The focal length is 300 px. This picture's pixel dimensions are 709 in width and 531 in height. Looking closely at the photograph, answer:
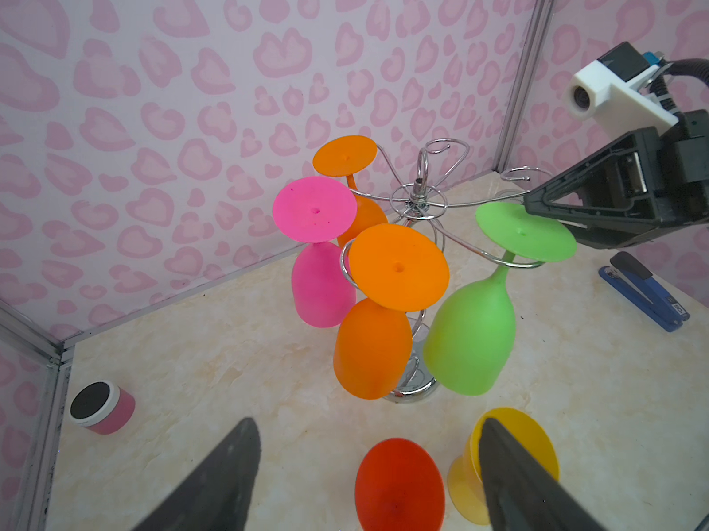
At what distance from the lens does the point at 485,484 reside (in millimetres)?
86

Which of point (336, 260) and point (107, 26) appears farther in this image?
point (107, 26)

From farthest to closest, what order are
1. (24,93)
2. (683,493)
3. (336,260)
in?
(24,93), (683,493), (336,260)

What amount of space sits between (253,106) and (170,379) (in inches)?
18.93

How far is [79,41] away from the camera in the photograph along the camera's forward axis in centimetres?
41.1

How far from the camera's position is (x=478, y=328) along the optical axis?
26.4cm

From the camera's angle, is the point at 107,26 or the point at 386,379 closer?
the point at 386,379

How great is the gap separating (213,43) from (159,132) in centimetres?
16.1

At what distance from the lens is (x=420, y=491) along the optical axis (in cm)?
27.4

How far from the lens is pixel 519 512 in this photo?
0.069 m

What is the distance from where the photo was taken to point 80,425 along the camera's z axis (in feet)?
1.504

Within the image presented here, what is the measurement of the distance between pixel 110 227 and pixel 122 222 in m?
0.021

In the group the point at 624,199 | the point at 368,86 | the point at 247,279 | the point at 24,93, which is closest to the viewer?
the point at 624,199

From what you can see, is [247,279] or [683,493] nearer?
[683,493]

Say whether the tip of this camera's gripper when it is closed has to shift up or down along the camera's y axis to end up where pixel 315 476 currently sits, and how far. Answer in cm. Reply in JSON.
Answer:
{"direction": "down", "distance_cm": 23.0}

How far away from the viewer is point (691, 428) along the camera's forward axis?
0.417m

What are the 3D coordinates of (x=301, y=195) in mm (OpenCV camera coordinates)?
(-49, -61, 281)

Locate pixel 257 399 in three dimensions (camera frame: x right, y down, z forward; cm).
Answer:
(-16.1, 21.0, 50.4)

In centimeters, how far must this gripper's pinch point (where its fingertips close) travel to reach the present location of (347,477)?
40.1

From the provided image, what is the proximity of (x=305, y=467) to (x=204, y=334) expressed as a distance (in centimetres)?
31.4

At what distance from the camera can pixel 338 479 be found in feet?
1.380

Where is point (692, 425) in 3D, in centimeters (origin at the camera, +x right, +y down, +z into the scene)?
(50.0, 22.1, 41.9)

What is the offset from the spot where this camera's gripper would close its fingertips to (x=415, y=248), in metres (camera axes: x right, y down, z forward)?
(0.045, -0.063, 0.136)

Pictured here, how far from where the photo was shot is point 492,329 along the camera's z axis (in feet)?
0.855

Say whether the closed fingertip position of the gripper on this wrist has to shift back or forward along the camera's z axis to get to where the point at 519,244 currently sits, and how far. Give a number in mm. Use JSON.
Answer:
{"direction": "forward", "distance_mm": 118}

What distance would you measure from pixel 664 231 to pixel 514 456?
0.749ft

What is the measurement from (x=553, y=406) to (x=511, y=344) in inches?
11.17
